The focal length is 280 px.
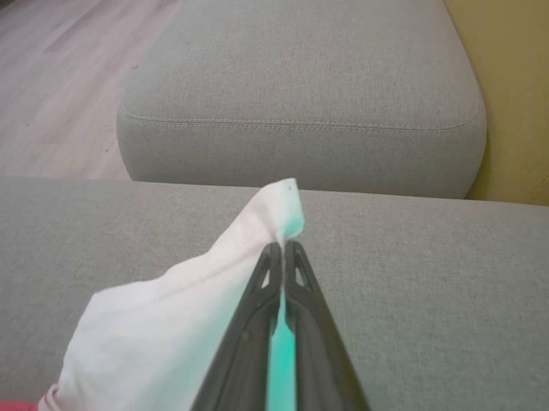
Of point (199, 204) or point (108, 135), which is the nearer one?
point (199, 204)

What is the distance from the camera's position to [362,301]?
0.190 meters

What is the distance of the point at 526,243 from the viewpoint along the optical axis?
210 millimetres

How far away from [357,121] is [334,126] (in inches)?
1.20

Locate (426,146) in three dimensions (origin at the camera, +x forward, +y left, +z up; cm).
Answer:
(37.0, -19.9, 7.7)

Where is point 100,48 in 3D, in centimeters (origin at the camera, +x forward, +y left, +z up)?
(142.9, 85.7, 77.2)

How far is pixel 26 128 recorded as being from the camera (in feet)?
3.596

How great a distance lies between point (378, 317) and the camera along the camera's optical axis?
0.182 meters

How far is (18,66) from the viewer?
4.762 ft

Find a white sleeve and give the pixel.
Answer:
(170, 319)

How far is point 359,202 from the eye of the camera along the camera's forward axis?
259 millimetres

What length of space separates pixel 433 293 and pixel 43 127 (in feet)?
4.544

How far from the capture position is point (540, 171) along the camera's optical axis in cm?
33.7

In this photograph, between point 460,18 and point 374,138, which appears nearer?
point 374,138

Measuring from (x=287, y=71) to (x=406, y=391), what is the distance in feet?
1.324

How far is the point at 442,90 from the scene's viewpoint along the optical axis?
37.9cm

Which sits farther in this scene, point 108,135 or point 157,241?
point 108,135

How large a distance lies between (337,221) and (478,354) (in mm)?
134
